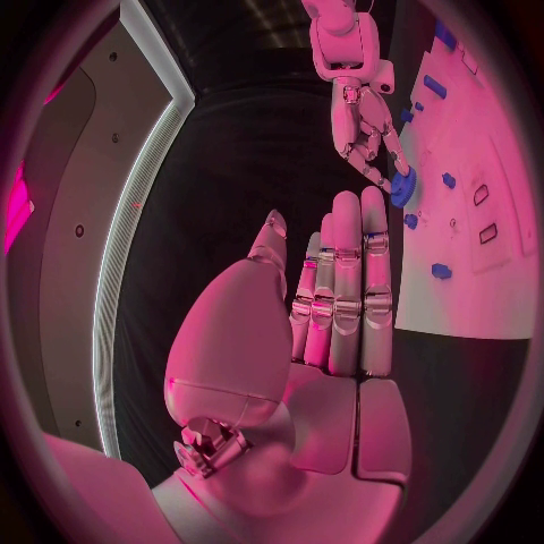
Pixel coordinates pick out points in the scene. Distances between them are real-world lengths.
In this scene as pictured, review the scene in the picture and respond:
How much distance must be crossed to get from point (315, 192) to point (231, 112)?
0.843 meters

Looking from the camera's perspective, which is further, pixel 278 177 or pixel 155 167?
pixel 155 167

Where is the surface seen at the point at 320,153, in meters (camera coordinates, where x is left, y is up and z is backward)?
(-0.215, 0.450, -0.625)

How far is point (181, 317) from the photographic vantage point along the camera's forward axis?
0.712 meters

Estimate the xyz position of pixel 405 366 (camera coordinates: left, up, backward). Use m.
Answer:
(-0.246, -0.141, -0.208)

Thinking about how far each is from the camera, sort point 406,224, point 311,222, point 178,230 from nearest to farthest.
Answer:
1. point 406,224
2. point 311,222
3. point 178,230

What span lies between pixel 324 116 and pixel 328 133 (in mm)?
123

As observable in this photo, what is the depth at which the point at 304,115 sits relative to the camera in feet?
2.252

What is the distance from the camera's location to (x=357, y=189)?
555 millimetres

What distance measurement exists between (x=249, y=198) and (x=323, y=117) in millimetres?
554

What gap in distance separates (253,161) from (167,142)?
1.030 m

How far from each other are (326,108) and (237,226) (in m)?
0.747

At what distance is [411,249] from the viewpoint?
22.6cm

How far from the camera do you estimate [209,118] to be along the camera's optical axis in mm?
927

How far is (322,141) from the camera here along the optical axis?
632 millimetres

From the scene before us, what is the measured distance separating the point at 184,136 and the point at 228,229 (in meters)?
0.991

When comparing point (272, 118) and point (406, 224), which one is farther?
point (272, 118)

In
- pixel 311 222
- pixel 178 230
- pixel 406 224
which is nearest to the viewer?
pixel 406 224

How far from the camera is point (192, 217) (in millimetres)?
794

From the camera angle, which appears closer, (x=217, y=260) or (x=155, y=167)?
(x=217, y=260)

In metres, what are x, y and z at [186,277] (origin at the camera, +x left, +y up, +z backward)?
(0.466, -0.016, -0.745)

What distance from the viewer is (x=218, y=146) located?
826mm

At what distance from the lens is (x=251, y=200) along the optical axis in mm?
691
